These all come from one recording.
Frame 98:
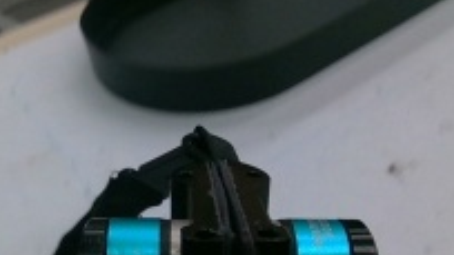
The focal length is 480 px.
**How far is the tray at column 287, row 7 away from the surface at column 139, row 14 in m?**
Approximately 0.102 meters

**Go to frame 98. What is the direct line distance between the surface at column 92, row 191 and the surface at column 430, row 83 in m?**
Approximately 0.180 meters

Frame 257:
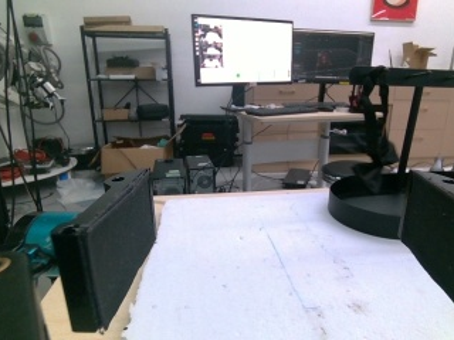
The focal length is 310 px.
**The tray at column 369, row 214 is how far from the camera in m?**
Approximately 0.344 meters

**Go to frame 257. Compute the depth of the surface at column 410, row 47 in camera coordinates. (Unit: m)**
Approximately 2.811 meters

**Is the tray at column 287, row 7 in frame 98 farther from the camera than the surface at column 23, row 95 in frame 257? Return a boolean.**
False

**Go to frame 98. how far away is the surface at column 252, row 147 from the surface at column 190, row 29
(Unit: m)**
Approximately 0.126 meters

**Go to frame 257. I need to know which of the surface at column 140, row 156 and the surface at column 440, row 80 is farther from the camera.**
The surface at column 140, row 156

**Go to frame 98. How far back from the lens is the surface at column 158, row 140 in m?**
Approximately 0.242 meters

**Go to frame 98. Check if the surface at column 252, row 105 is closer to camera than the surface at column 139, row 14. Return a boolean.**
True

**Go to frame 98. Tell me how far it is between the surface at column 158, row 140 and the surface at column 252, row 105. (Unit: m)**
Approximately 0.053 meters

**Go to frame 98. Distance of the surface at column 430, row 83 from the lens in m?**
Approximately 0.265 meters

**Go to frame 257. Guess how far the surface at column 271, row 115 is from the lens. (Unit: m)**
Approximately 1.511 meters

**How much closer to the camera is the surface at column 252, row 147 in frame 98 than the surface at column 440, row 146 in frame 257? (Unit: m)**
2.531 meters

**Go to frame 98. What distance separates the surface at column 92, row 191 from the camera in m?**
Approximately 0.217 meters

